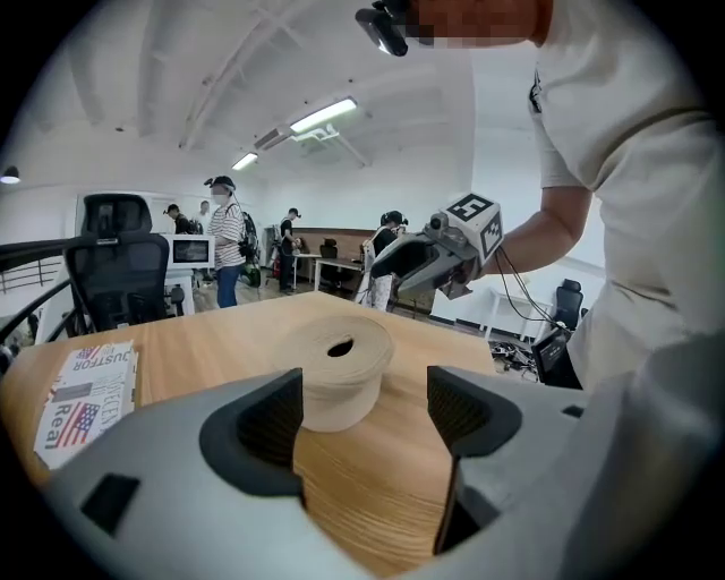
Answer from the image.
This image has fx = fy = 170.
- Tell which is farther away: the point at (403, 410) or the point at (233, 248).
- Comparing the point at (233, 248) and the point at (403, 410), the more distant object is the point at (233, 248).
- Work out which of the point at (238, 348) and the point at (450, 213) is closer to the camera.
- Comparing how far the point at (238, 348) and the point at (450, 213) are from the camera, the nearer is the point at (450, 213).
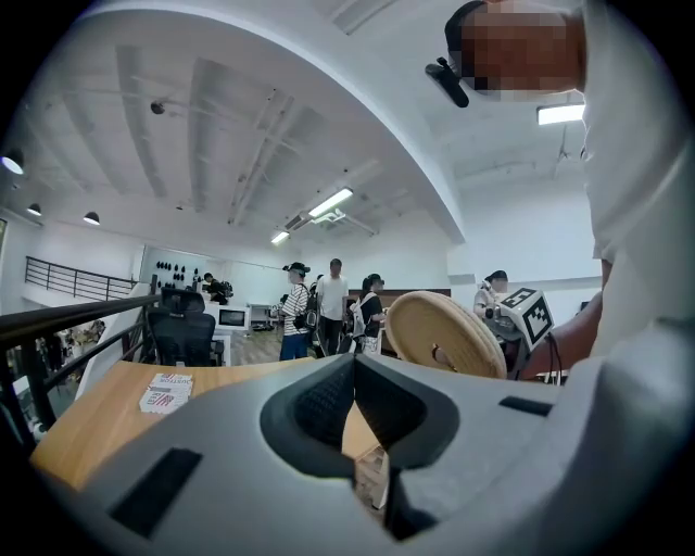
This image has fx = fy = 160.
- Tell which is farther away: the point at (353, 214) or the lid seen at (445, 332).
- Comparing the lid seen at (445, 332) and the point at (353, 214), the more distant object is the point at (353, 214).
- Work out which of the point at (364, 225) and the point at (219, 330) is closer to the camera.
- Comparing how far the point at (364, 225) and the point at (219, 330) are from the camera, the nearer is the point at (219, 330).
